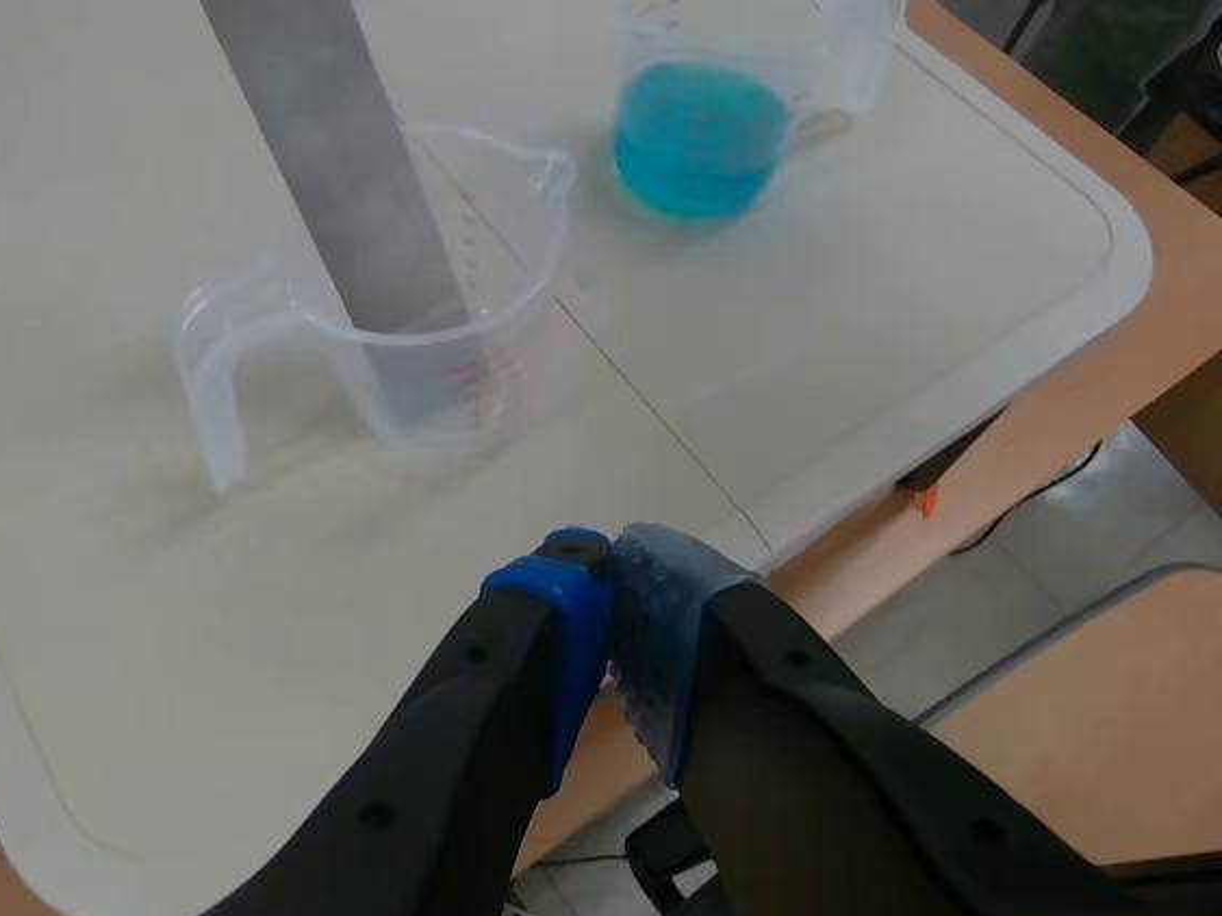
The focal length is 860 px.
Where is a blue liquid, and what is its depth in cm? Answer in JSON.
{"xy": [697, 129], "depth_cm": 34.4}
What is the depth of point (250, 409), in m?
0.333
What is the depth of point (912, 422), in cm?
34.6
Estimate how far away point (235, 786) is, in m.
0.276
